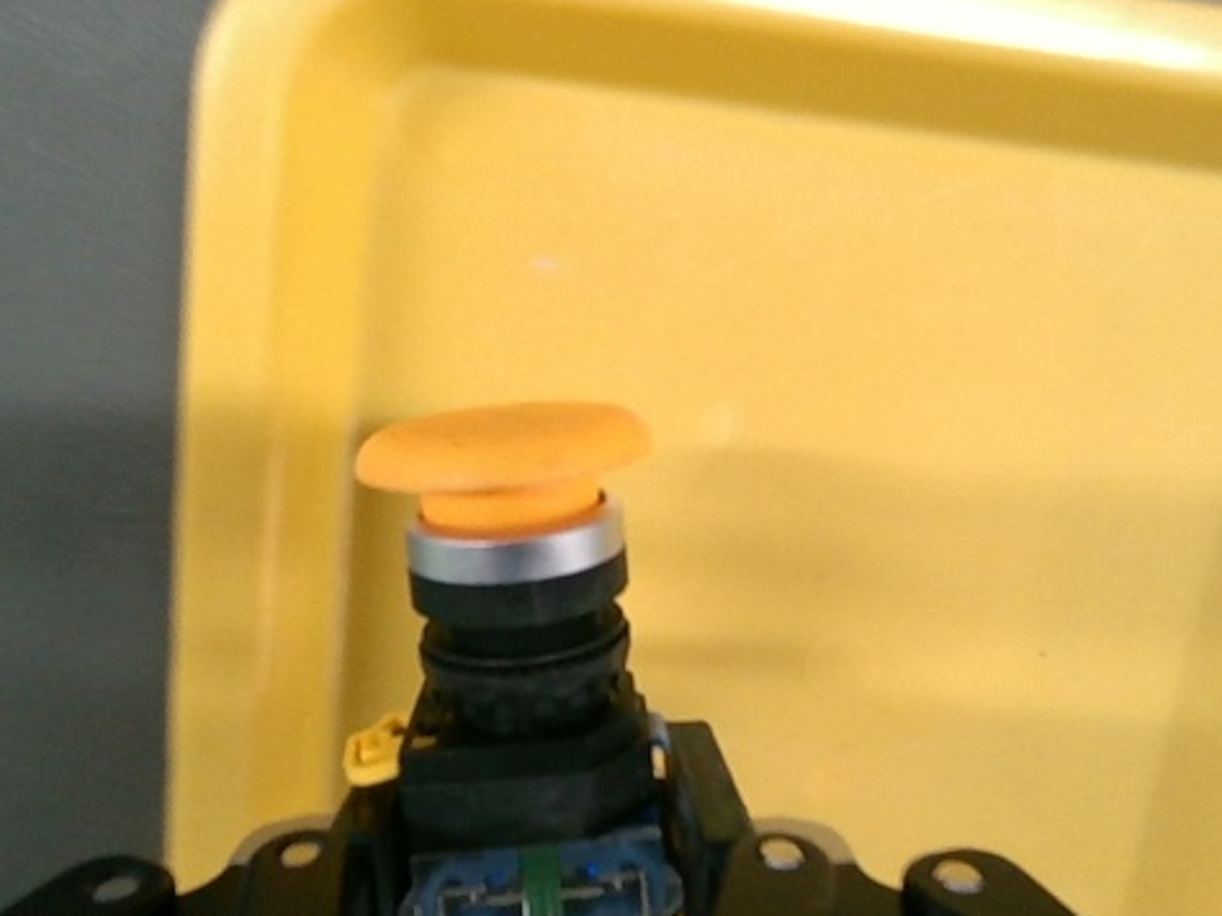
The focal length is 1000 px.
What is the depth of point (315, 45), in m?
0.164
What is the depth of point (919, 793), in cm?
22.7
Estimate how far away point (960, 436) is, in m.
0.211
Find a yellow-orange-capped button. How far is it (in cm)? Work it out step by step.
Location: (495, 472)
Edges: (367, 484), (641, 457)
Size in the image = sqrt((641 - 367)^2 + (484 - 457)^2) = 275 px
Real size: about 3.8 cm
Distance = focal length * real size / size in the image = 1000 * 3.8 / 275 = 13.8 cm
